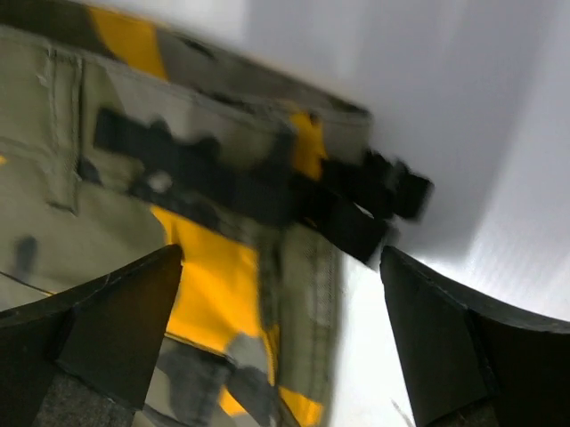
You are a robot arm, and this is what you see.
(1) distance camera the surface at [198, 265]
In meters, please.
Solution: 0.141 m
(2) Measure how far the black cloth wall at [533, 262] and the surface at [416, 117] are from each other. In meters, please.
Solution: Not in frame
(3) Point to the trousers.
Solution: [214, 267]
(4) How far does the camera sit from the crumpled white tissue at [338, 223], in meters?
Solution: No crumpled white tissue in this image
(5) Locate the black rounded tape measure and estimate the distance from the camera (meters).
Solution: Not in frame
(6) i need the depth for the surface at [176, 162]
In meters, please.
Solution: 0.124 m
